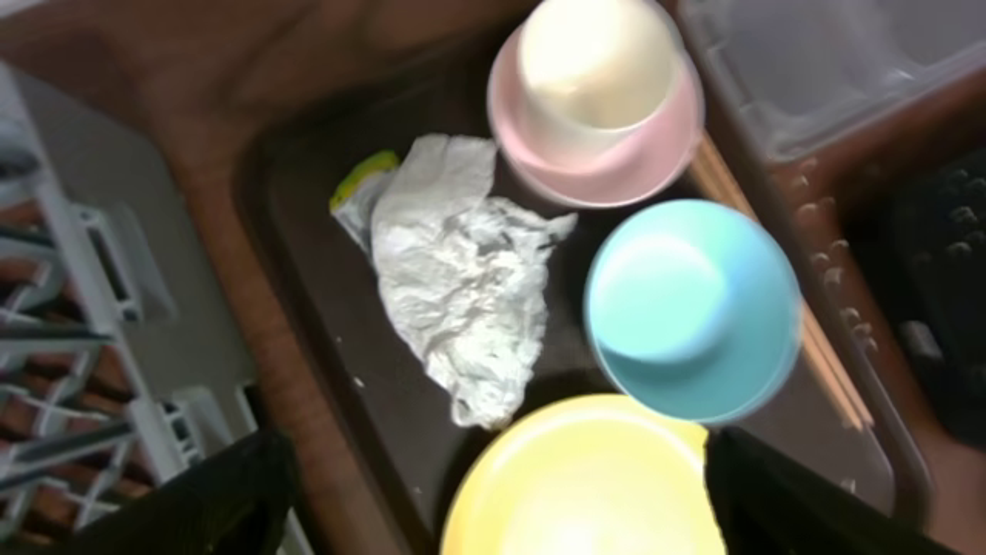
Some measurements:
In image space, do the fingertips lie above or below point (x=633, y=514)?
above

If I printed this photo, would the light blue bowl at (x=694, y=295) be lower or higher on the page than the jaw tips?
higher

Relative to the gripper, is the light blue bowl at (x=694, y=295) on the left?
no

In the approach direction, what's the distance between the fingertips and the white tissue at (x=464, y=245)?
19 cm

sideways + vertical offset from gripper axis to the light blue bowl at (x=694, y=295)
12 cm to the right, 8 cm down

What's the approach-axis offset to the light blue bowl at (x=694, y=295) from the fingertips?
21 cm

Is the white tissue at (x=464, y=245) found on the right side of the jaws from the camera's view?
no

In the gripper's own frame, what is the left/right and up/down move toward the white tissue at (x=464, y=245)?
2 cm to the left, 4 cm down

